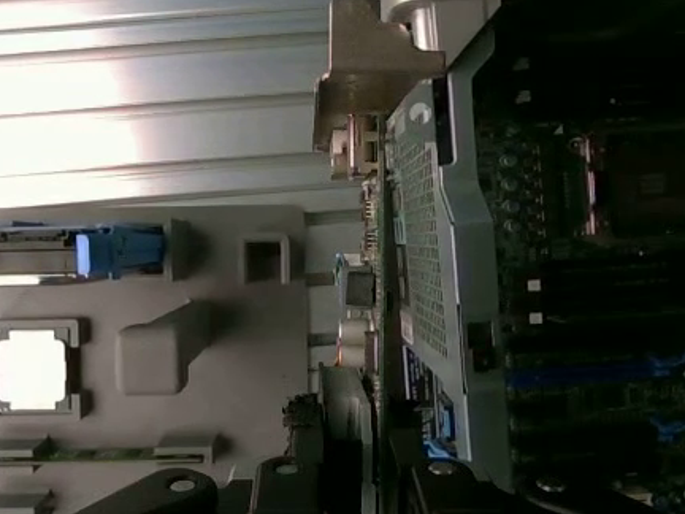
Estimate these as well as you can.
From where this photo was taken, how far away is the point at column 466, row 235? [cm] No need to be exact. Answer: Approximately 25 cm.
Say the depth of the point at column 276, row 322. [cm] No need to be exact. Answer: Looks like 41 cm.
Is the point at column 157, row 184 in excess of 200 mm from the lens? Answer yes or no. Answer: Yes
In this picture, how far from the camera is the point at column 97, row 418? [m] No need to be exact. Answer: 0.40 m from the camera.
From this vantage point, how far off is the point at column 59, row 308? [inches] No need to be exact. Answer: Maybe 16 in.
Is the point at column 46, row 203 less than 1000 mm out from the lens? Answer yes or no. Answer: Yes
